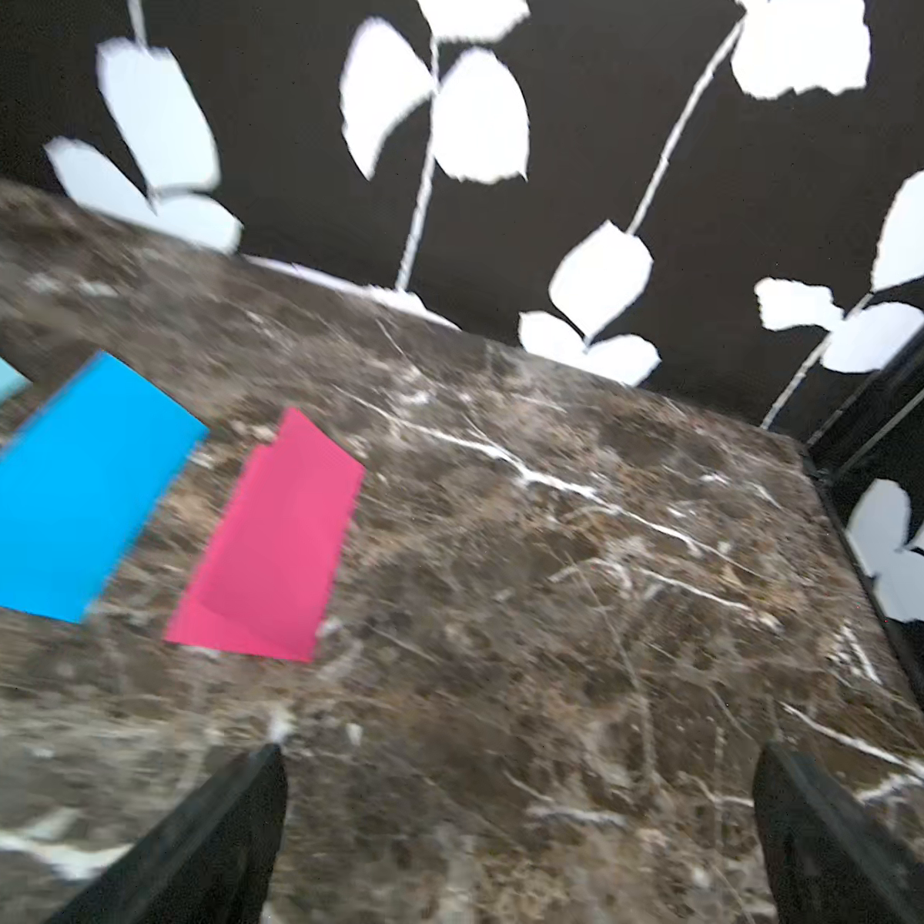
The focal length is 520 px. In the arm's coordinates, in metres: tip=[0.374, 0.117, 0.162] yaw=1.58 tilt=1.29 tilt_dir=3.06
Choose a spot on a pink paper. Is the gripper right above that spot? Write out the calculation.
Pink paper: at (266, 624)
Spot straight below the gripper: (401, 920)
Gap right in the image ≈ -0.080 m
Gap up in the image ≈ 0.096 m
Image right, in the arm's axes = (cos(yaw), sin(yaw)) = (cos(1.58), sin(1.58)) = (-0.009, 1.000)
Image up, in the arm's axes = (-sin(yaw), cos(yaw)) = (-1.000, -0.009)
Move = gap right * image right + gap up * image up = -0.080 * (-0.009, 1.000) + 0.096 * (-1.000, -0.009) = (-0.095, -0.081) m
Goal = tip + move = (0.374, 0.117) + (-0.095, -0.081) = (0.279, 0.036) m
Length of the move = sqrt((-0.095)^2 + (-0.081)^2) = 0.125 m
Lined up (within 0.02 m)? 0.125 >= 0.02, so no
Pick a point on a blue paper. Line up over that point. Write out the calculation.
Blue paper: at (29, 540)
Spot straight below the gripper: (401, 920)
Gap right in the image ≈ -0.179 m
Gap up in the image ≈ 0.107 m
Image right, in the arm's axes = (cos(yaw), sin(yaw)) = (cos(1.58), sin(1.58)) = (-0.009, 1.000)
Image up, in the arm's axes = (-sin(yaw), cos(yaw)) = (-1.000, -0.009)
Move = gap right * image right + gap up * image up = -0.179 * (-0.009, 1.000) + 0.107 * (-1.000, -0.009) = (-0.105, -0.180) m
Goal = tip + move = (0.374, 0.117) + (-0.105, -0.180) = (0.269, -0.063) m
Length of the move = sqrt((-0.105)^2 + (-0.180)^2) = 0.208 m
Lined up before the move (within 0.02 m)? 0.208 >= 0.02, so no
